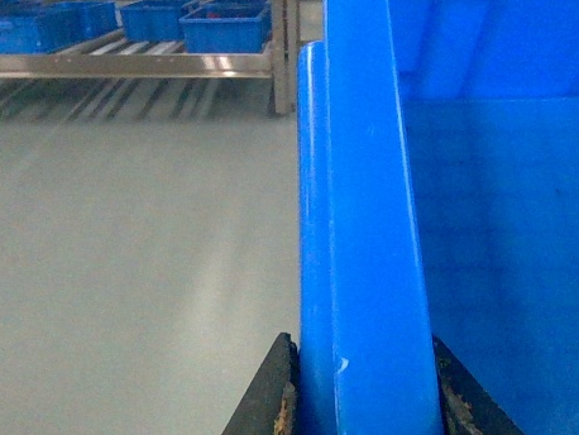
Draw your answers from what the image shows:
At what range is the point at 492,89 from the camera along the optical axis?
278 millimetres

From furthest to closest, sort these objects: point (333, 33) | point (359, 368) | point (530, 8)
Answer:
point (530, 8)
point (333, 33)
point (359, 368)

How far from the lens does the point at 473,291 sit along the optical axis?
248 millimetres

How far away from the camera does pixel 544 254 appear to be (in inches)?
10.02

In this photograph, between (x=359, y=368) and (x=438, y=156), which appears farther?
(x=438, y=156)

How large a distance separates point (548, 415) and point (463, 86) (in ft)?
0.564

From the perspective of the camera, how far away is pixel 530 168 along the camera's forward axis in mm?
278

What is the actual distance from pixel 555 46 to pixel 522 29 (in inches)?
0.88

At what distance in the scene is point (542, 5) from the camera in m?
0.229

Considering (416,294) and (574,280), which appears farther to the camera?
(574,280)

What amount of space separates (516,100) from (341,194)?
23.7 cm

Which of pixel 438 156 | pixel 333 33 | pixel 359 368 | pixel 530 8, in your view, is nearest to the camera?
pixel 359 368

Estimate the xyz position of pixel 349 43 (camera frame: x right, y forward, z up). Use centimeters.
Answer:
(1.3, 11.2, 3.8)

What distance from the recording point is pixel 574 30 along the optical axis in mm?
241

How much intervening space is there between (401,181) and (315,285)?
2.4 centimetres

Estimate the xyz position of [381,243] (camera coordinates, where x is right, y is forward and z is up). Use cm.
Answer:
(1.6, 8.6, -0.4)

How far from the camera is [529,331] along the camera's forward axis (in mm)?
236

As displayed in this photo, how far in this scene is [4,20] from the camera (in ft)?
6.835

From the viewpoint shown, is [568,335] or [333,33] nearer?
[333,33]

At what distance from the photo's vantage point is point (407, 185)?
0.091 metres

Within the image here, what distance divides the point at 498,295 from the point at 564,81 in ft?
0.405

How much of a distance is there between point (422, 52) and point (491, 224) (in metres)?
0.096

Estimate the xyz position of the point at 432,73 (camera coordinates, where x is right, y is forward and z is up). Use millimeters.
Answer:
(76, 270, 76)
